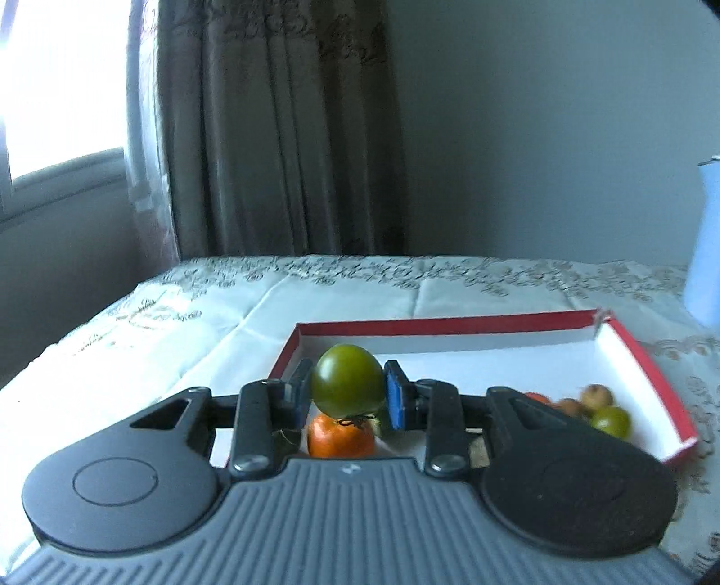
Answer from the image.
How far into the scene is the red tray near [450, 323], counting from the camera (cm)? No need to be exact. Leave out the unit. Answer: 30
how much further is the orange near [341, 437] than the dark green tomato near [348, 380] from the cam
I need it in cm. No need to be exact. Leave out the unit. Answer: 6
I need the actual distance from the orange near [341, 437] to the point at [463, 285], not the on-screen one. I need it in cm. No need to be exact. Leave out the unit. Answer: 30
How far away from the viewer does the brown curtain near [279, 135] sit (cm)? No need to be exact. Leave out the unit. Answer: 77
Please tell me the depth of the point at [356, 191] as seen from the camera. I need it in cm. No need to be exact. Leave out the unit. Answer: 110
